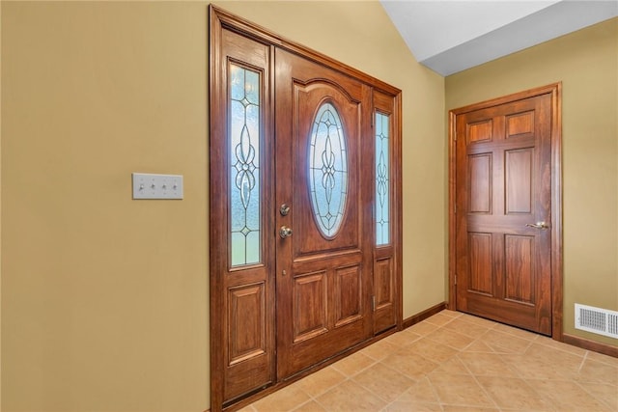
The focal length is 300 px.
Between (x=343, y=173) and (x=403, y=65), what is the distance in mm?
1316

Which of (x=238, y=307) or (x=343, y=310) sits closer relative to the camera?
(x=238, y=307)

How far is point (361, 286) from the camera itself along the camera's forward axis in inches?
95.7

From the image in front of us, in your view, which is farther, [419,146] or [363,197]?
[419,146]

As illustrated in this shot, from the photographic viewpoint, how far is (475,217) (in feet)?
10.0

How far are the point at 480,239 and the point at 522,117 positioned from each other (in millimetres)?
1205

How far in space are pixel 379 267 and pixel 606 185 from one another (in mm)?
1834

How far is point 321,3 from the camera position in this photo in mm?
2115

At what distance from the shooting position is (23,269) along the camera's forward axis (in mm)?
1150

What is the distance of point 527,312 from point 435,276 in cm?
81

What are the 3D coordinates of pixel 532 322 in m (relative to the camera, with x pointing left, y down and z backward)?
(-1.99, 1.04, -2.68)

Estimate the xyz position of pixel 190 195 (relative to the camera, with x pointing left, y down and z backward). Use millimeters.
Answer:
(608, -55, -1547)

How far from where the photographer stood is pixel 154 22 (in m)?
1.43

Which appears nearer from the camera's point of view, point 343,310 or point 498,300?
point 343,310

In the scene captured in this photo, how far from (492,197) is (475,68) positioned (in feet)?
4.30

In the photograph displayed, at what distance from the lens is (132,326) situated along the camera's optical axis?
1.39 metres

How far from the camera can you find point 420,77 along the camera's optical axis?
117 inches

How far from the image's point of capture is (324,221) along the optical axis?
219 cm

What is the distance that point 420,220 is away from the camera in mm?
2975

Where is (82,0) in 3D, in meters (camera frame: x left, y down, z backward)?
(0.94, -0.85, -1.25)

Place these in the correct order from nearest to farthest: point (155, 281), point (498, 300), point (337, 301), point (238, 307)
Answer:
point (155, 281) → point (238, 307) → point (337, 301) → point (498, 300)

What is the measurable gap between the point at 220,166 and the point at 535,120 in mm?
2744

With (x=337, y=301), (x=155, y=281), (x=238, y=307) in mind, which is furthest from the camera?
(x=337, y=301)
